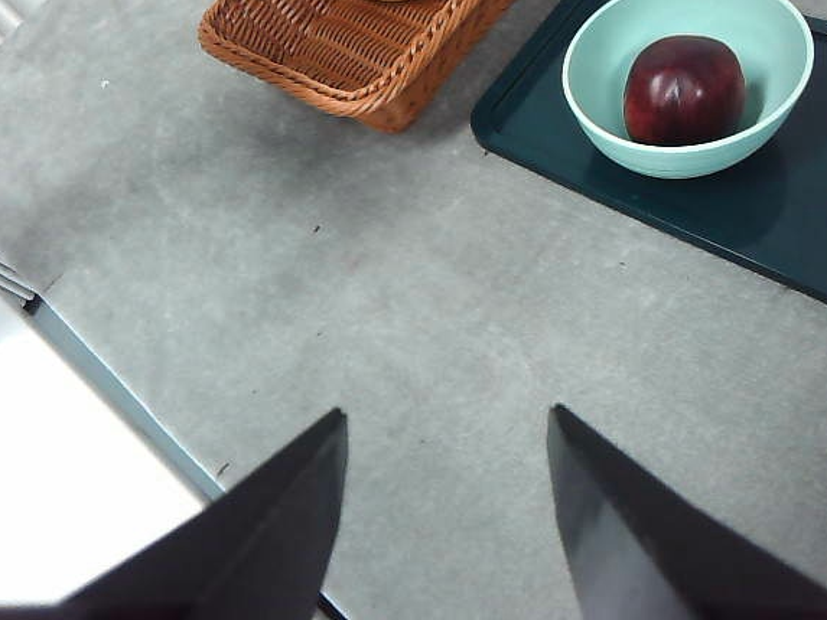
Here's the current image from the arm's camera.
the teal bowl @ [595, 41] offset above or below gripper aim (wrist camera): 6.0 cm up.
the dark maroon plum @ [686, 90] offset above or below gripper aim (wrist camera): 3.9 cm up.
distance from fingertips to the dark tray @ [821, 201]: 29.4 cm.
gripper advance to level with the dark maroon plum @ [686, 90]: 23.4 cm.
fingertip plane to the teal bowl @ [595, 41]: 28.9 cm.
the teal bowl @ [595, 41] sideways correction: 8.5 cm to the right.
